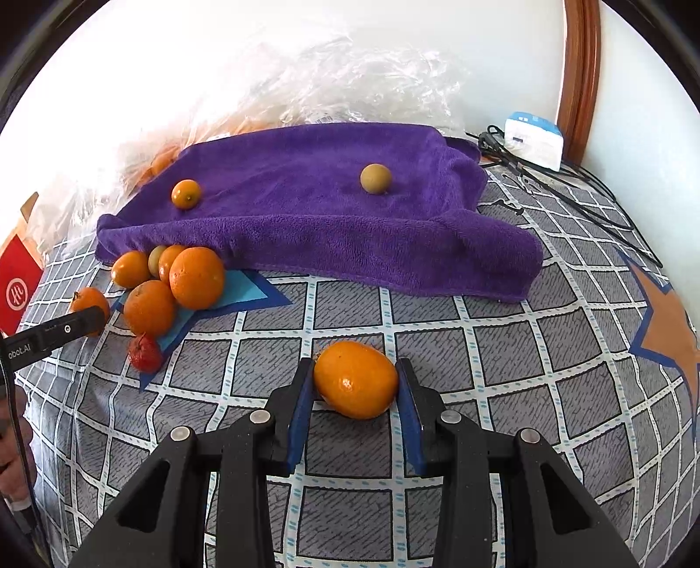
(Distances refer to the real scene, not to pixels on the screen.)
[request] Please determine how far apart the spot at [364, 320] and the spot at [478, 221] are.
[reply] 8.2 centimeters
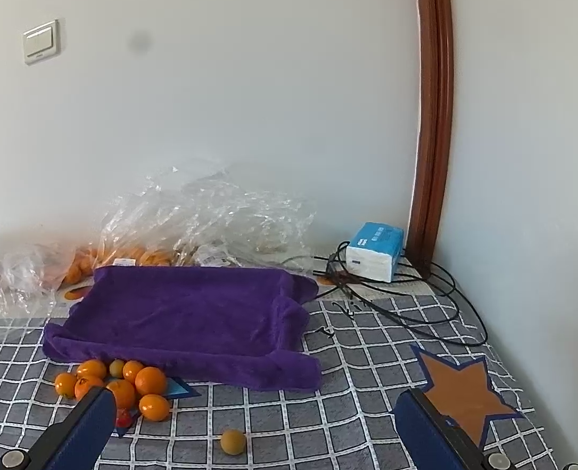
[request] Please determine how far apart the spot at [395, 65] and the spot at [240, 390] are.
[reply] 66.8 centimeters
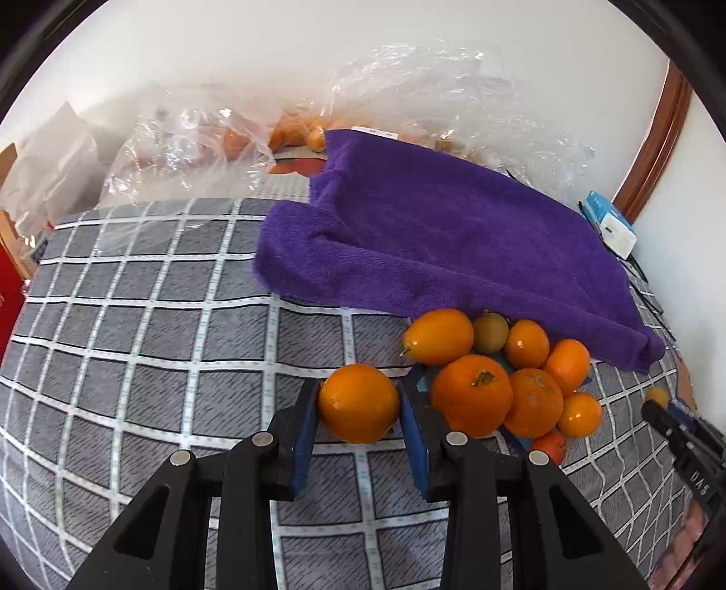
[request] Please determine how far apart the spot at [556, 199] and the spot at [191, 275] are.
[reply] 50.6 centimeters
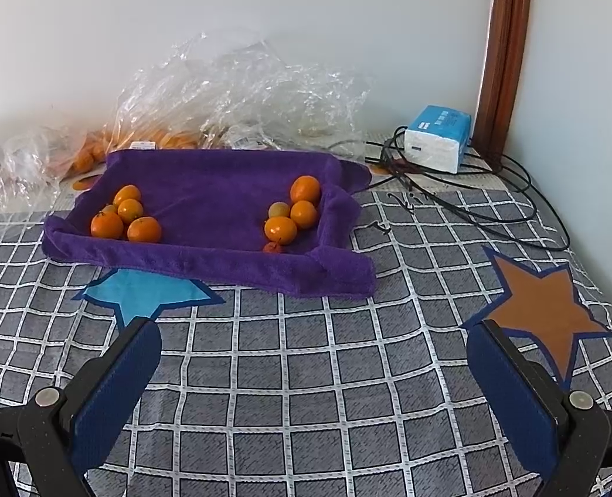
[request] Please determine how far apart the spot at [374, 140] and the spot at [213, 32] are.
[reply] 33.8 centimeters
